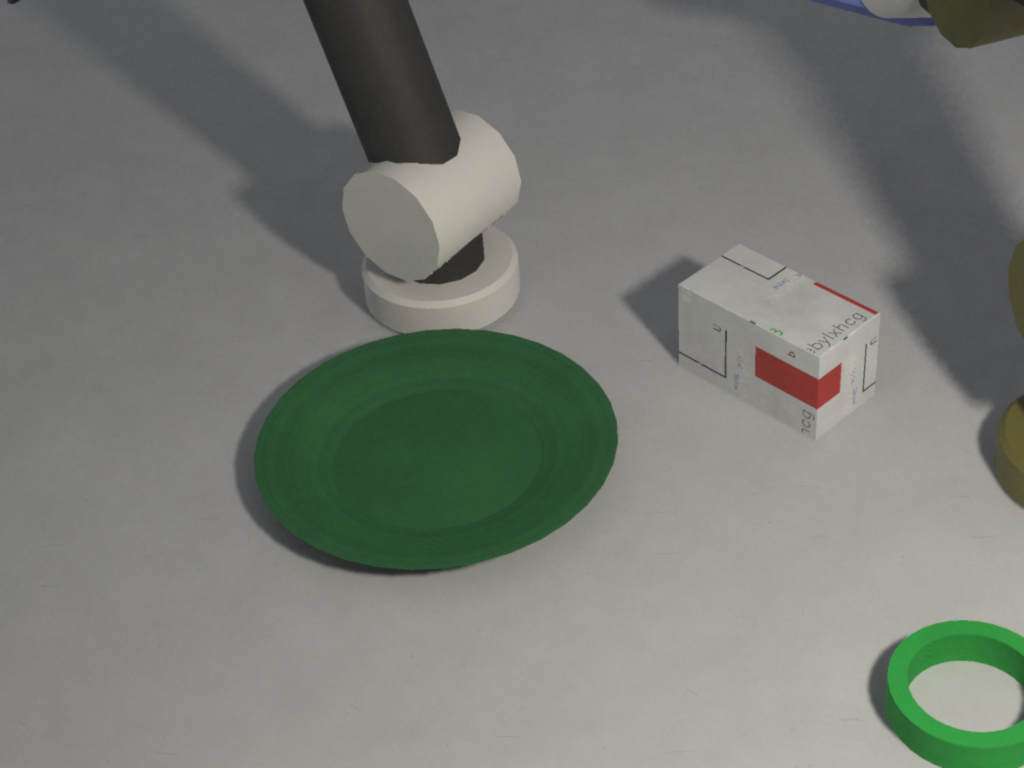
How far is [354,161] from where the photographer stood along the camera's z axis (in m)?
1.612

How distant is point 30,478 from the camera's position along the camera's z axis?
51.60 inches

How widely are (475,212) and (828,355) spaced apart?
11.46 inches

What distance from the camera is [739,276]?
1.315 metres

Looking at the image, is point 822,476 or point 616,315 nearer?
point 822,476

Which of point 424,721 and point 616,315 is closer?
point 424,721

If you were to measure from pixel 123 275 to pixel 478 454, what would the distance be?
0.387 m

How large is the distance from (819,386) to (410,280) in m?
0.325

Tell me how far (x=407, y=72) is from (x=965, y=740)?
608 mm

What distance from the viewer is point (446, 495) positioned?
1.261m

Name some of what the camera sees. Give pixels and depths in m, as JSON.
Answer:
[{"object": "box", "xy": [778, 340], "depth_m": 1.261}]

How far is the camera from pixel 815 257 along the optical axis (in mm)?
1455

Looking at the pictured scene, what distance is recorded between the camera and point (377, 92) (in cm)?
131.9

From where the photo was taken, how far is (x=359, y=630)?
1.173 meters

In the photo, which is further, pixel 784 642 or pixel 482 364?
pixel 482 364

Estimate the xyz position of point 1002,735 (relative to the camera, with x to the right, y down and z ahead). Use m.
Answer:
(0.280, 0.200, 1.043)

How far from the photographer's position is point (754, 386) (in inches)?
51.43

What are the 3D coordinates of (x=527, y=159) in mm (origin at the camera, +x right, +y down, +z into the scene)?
(14, -196, 1596)
